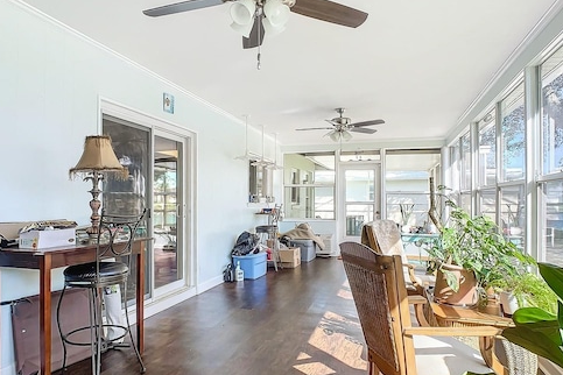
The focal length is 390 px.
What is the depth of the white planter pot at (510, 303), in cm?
209.2
